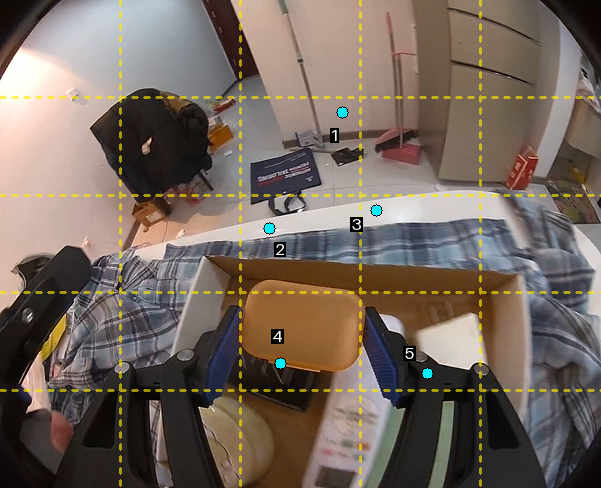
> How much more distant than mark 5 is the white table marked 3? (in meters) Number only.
0.153
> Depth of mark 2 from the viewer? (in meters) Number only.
0.234
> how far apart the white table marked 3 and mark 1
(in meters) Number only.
1.332
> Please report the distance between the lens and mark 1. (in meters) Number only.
1.240
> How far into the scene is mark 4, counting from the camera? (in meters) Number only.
0.105
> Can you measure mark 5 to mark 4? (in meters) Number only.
0.071
